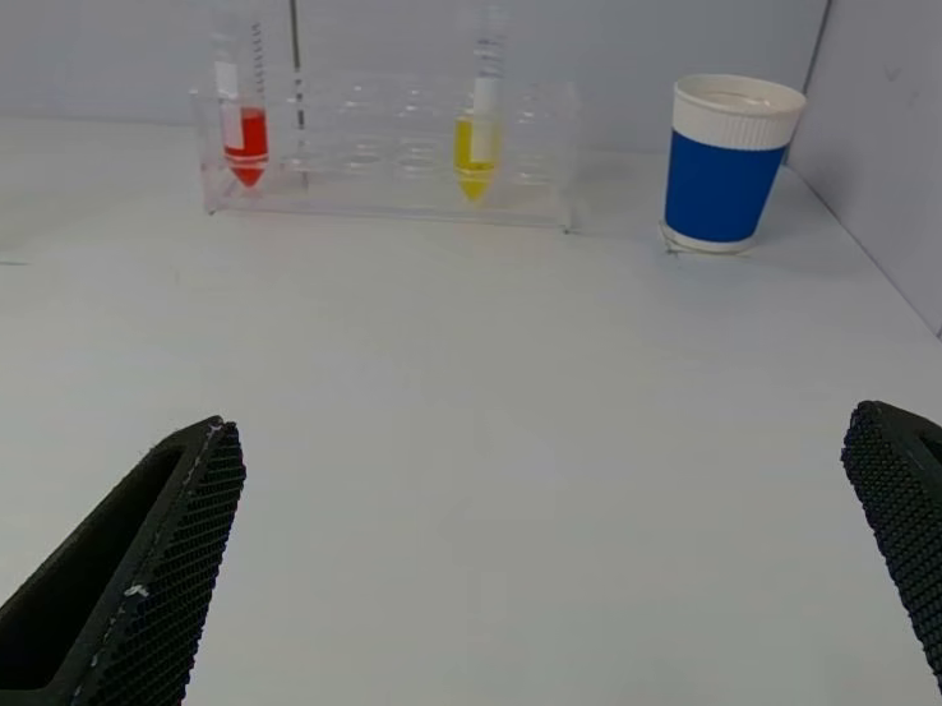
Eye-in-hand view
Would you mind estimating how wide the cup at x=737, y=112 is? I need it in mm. Around 62 millimetres across.
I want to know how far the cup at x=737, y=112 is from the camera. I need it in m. About 0.46 metres from the camera.
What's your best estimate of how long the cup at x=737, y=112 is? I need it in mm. 110 millimetres end to end.
